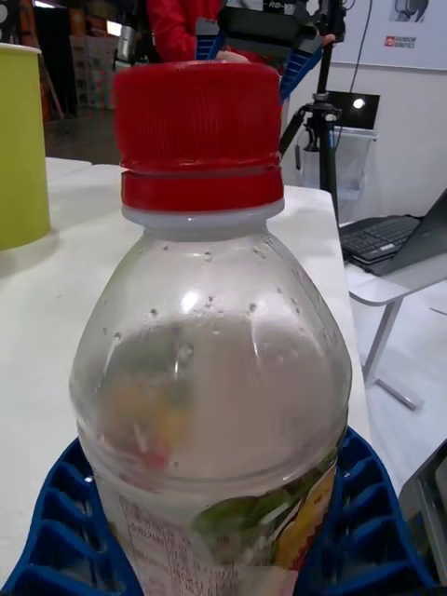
Comparing the spot at (412, 527) and the spot at (83, 22), the more distant object is the spot at (83, 22).
Depth-wise, of the spot at (392, 358) and the spot at (310, 185), the nearer is the spot at (392, 358).
The camera's distance to the spot at (16, 461) comes out to 0.23 m.
